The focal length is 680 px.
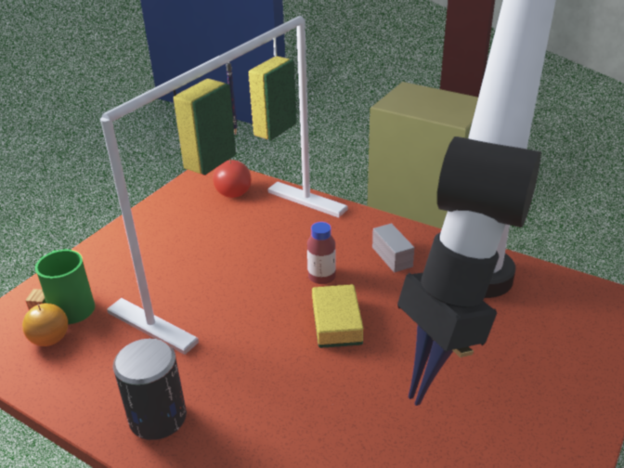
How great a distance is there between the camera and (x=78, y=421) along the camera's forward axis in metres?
0.87

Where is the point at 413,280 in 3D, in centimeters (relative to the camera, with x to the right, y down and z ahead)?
(10.8, 5.0, 72.3)

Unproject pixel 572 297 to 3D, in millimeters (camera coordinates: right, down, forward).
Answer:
(395, 97, 1042)

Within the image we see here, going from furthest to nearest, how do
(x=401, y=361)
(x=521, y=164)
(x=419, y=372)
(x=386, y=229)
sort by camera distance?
(x=386, y=229) > (x=401, y=361) > (x=419, y=372) > (x=521, y=164)

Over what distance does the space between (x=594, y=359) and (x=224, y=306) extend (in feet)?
1.75

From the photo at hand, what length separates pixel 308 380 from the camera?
3.015 ft

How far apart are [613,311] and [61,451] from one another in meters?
1.33

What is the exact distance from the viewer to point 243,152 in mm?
2903

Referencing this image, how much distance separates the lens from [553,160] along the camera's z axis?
2.78 metres

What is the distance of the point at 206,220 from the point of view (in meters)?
1.24

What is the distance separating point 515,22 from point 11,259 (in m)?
2.06

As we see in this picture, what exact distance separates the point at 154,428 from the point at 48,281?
0.29 metres

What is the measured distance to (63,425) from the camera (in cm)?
86.5

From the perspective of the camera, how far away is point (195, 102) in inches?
34.47

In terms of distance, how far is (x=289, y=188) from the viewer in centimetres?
129.5

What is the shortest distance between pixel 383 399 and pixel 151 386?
0.30 metres

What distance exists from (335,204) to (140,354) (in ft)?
1.76

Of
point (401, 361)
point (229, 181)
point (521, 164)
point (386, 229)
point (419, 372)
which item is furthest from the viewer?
point (229, 181)

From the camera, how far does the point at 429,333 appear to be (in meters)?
0.71

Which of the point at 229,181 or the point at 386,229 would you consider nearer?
the point at 386,229

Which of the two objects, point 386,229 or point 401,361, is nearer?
point 401,361

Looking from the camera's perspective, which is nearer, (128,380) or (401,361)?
(128,380)

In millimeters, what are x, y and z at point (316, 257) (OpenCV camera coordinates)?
(6, 37, 1052)
